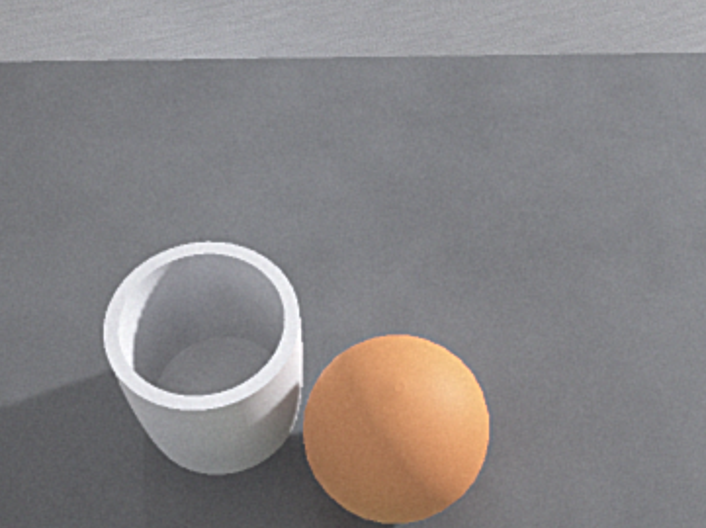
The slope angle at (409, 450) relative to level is 37 degrees.
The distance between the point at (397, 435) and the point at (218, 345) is 4.3 inches.
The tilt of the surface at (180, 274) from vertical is 0 degrees.
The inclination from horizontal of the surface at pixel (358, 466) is 52 degrees.
